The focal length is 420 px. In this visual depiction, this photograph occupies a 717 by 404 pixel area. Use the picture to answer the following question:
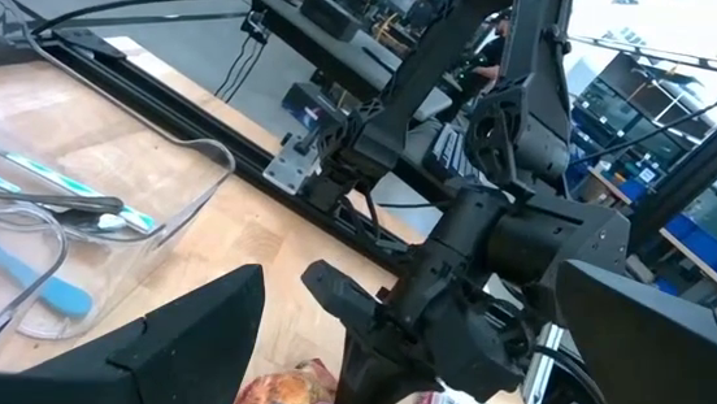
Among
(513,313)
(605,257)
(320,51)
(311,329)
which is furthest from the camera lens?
(320,51)

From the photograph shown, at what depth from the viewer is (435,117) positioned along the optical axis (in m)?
1.159

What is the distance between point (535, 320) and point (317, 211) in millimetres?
359

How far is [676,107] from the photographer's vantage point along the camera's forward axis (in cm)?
435.2

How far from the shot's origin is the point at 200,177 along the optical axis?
0.500m

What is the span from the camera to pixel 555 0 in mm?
335

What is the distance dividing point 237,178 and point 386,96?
0.707 feet

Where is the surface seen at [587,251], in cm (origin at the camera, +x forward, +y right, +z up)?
(22.9, 12.7, -2.7)

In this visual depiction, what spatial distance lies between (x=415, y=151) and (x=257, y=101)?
237.9 cm

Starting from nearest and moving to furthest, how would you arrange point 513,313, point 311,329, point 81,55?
point 513,313 < point 311,329 < point 81,55

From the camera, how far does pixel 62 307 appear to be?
0.290 m

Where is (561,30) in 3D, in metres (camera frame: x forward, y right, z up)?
(0.328, 0.162, 0.136)

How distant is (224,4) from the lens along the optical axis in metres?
4.233

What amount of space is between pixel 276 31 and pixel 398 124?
1.753 ft

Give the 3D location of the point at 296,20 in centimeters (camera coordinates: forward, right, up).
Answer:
(88.0, -12.8, 38.0)

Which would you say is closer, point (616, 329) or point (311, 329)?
point (616, 329)

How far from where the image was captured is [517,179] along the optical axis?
27.3 cm

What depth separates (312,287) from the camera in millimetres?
278

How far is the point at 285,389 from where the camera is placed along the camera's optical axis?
0.976 feet

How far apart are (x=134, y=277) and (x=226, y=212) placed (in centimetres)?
14.8

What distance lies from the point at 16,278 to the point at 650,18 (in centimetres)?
523.9

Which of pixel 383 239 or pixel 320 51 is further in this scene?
pixel 320 51

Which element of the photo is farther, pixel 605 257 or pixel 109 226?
pixel 109 226
